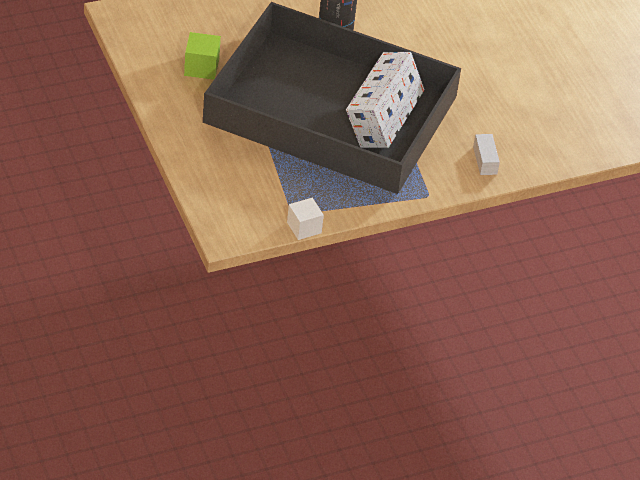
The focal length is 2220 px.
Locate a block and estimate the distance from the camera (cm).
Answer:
[202, 55], 423.4 cm

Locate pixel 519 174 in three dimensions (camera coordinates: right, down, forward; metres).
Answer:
(0.373, -0.123, 4.163)

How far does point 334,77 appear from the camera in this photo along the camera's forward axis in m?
4.302

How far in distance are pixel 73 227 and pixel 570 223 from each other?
1.180 metres

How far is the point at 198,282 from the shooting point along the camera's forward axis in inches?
200.19

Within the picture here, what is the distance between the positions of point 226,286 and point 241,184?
1022mm

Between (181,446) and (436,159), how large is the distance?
977 mm

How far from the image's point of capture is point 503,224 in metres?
5.292

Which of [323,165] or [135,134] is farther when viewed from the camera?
[135,134]

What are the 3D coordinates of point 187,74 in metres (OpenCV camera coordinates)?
(-0.255, -0.318, 4.273)

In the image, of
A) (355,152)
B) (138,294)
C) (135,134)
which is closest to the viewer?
(355,152)

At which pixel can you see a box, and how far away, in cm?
[385,100], 412.9 cm

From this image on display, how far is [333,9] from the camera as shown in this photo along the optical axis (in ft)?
14.114

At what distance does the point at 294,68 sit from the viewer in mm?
4311

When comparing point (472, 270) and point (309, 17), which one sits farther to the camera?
point (472, 270)

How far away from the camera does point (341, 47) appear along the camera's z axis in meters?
4.327

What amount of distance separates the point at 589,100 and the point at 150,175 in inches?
53.61

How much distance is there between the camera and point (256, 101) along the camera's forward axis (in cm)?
423.7

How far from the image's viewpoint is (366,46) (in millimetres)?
4298
